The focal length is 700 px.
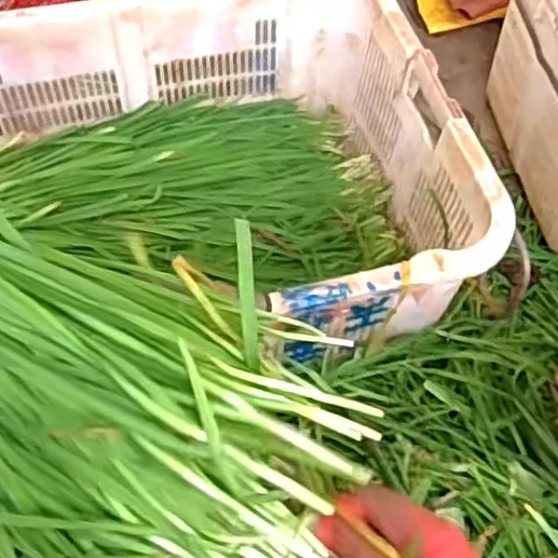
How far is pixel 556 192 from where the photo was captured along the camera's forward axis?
105.0 centimetres

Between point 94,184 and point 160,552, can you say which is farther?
point 94,184

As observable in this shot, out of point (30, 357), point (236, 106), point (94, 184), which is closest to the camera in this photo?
point (30, 357)

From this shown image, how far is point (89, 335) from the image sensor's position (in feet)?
1.196

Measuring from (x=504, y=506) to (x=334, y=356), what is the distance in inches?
9.14

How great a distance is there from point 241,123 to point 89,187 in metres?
0.245

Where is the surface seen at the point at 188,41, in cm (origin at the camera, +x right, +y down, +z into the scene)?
(-12.2, -31.9, 90.6)

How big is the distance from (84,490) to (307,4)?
72.4 cm

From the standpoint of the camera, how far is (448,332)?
2.805 feet

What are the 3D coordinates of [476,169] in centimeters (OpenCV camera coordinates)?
(20.6, -11.6, 72.3)

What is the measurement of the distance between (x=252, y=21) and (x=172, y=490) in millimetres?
697

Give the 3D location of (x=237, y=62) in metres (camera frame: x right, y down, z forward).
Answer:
(-0.061, -0.320, 0.997)

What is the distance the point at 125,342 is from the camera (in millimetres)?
375

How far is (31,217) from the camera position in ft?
2.807

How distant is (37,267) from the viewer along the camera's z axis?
37.1 cm

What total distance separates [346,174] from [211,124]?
0.688 feet

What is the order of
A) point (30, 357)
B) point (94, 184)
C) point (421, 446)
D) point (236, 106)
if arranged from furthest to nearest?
point (236, 106)
point (94, 184)
point (421, 446)
point (30, 357)

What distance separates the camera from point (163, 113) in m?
0.991

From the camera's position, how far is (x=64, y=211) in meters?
0.871

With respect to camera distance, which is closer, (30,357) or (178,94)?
(30,357)

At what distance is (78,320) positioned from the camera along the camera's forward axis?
0.366 m

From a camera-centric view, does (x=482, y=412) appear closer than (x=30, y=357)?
No

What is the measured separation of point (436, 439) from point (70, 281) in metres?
0.441
